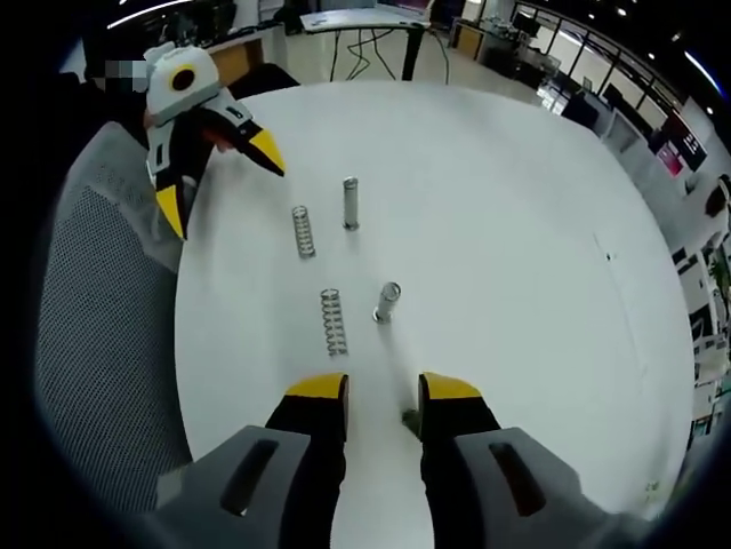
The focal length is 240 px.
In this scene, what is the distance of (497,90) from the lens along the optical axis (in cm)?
211.2

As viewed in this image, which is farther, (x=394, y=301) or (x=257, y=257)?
(x=257, y=257)

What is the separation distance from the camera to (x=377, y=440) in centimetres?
15.2

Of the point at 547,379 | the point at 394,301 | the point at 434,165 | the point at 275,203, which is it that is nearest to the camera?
the point at 394,301

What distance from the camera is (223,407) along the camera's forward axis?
15.0cm

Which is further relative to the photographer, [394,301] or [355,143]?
[355,143]

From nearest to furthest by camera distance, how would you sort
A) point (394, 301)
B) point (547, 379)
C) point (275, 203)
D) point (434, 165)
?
point (394, 301) → point (547, 379) → point (275, 203) → point (434, 165)

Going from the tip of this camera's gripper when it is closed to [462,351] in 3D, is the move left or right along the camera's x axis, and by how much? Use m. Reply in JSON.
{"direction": "right", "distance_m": 0.071}

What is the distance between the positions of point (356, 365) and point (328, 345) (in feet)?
0.090

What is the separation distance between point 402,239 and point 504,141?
30.8cm

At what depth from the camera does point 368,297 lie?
0.203 m

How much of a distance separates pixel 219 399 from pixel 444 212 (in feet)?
0.944

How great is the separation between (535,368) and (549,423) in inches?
2.60

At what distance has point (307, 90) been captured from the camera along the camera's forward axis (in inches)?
14.61

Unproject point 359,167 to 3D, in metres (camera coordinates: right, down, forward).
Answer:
(-0.017, -0.124, 0.272)

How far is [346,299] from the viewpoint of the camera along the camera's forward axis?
0.661 ft

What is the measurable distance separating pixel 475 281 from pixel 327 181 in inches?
7.57

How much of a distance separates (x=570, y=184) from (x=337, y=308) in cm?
45.8

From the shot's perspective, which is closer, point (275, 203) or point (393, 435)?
point (393, 435)

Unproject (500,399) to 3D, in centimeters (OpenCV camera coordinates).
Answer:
(11.1, 11.2, 16.9)

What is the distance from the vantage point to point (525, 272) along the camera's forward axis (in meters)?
0.227

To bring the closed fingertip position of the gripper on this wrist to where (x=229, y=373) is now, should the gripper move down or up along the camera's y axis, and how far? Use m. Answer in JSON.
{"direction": "down", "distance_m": 0.024}

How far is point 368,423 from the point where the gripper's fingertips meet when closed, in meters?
0.064

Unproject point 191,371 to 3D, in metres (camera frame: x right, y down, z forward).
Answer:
(-0.166, 0.091, 0.160)

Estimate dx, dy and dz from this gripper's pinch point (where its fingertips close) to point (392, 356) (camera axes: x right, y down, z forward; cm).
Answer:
(1.1, 0.6, 5.8)

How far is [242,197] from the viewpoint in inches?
9.61

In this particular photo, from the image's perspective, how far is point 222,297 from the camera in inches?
7.57
